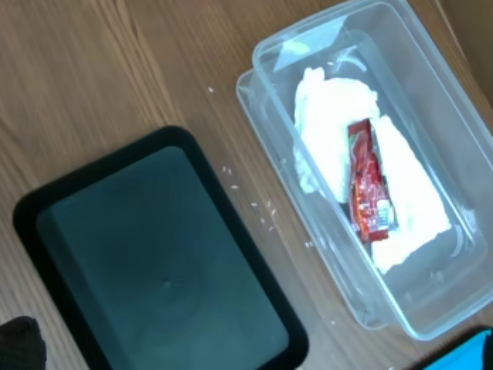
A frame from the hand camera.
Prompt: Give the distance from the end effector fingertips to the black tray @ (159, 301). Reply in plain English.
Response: 0.390m from the fingertips.

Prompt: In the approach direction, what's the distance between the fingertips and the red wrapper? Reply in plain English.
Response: The red wrapper is 0.380m ahead.

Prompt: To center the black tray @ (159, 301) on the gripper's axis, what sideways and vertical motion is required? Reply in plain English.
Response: You'd move 0.107m to the left and 0.238m down.

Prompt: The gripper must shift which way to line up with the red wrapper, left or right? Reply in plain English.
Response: Right, no doubt.

